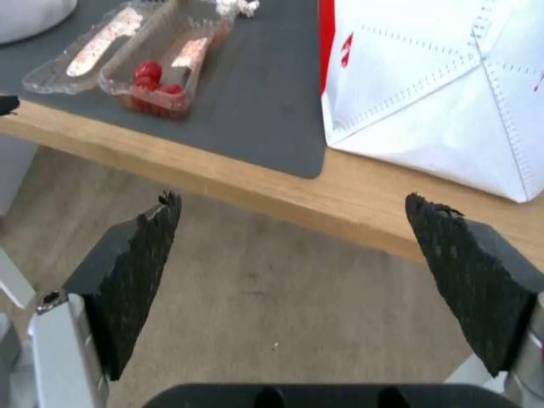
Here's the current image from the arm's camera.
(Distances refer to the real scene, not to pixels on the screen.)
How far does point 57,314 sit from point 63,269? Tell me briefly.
Best guess: 1.232 metres.

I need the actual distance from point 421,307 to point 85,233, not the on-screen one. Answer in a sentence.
I get 1.358 metres.

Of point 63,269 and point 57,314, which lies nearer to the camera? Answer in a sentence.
The nearer one is point 57,314.

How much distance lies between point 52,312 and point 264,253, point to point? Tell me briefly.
approx 1.082 metres

